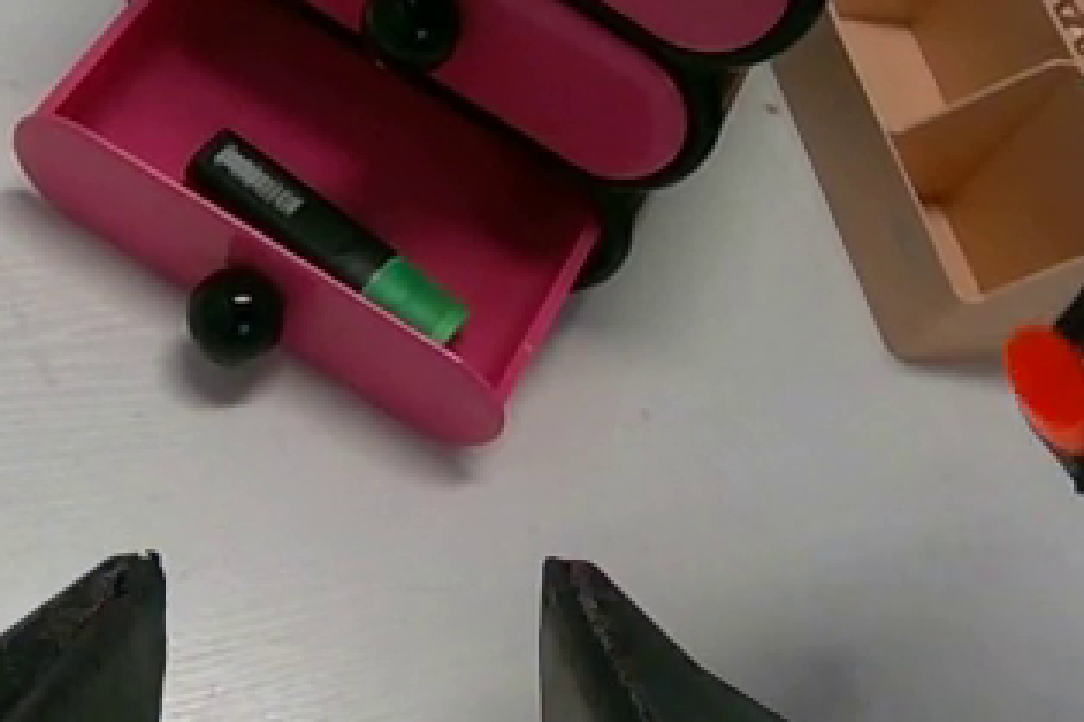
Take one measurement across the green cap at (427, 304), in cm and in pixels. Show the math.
Actual size ~ 3.2 cm
Endpoints: (378, 274), (460, 325)
Size in pixels = sqrt((460 - 378)**2 + (325 - 274)**2) = 97 px
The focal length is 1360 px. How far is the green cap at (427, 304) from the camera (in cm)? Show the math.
Distance = focal length * actual size / size in pixels = 1360 * 3.2 / 97 = 44.9 cm
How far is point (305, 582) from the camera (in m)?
0.413
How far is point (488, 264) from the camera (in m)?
0.479
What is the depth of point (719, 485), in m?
0.482
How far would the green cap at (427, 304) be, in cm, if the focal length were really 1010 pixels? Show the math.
Distance = focal length * actual size / size in pixels = 1010 * 3.2 / 97 = 33.3 cm
